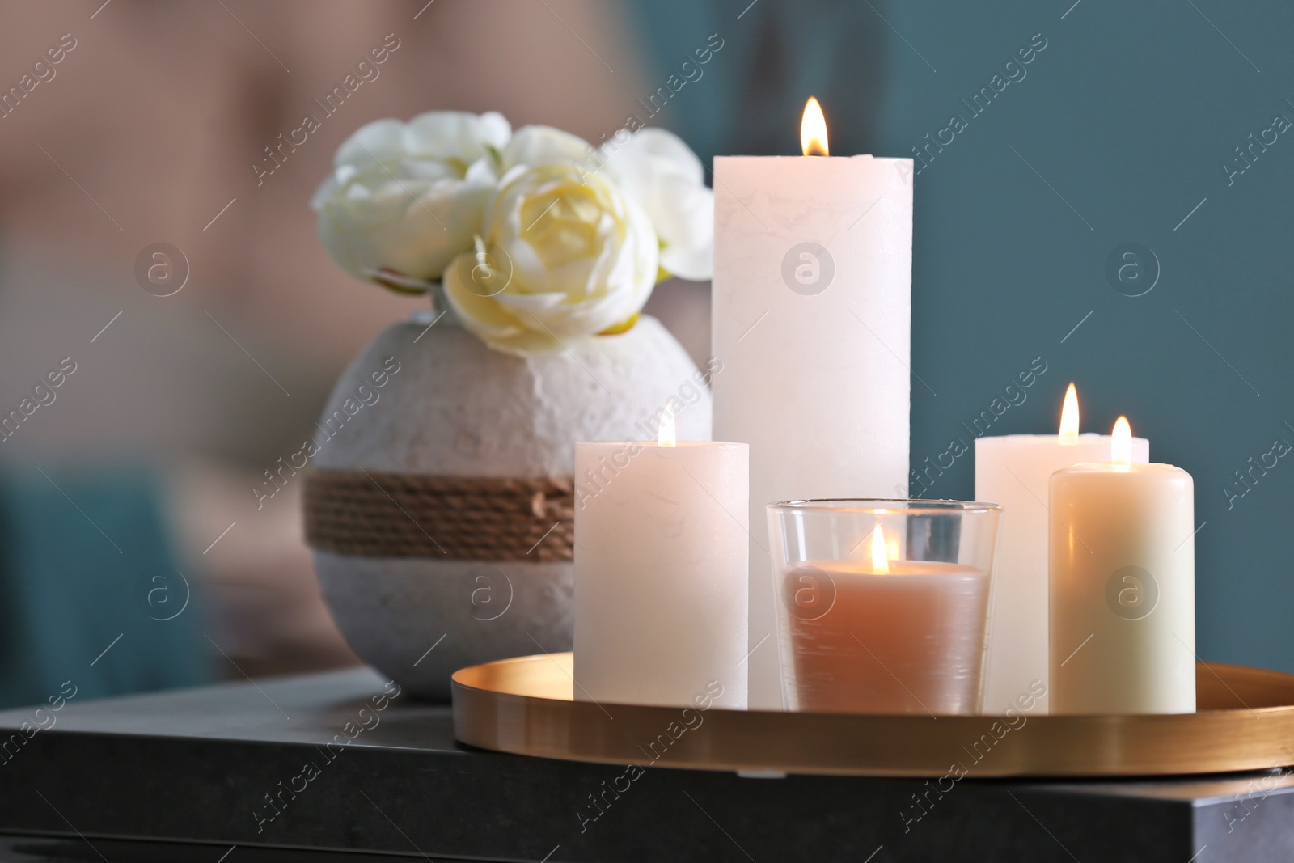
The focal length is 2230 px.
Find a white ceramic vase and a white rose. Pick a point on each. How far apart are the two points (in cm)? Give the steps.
White ceramic vase: pixel (484, 439), depth ≈ 91.0 cm
White rose: pixel (553, 259), depth ≈ 89.0 cm
Difference in the image plane ≈ 7.7 cm
Depth difference = 91.0 - 89.0 = 2.0 cm
Straight-line distance = √(difference in the image plane² + depth difference²) = √(7.7² + 2.0²) = 8.0 cm
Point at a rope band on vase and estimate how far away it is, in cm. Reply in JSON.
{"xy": [439, 517], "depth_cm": 90.7}
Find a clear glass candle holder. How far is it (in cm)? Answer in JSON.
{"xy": [883, 603], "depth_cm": 72.9}
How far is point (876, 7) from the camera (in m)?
1.201
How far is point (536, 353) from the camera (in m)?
0.920
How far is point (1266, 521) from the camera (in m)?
1.147
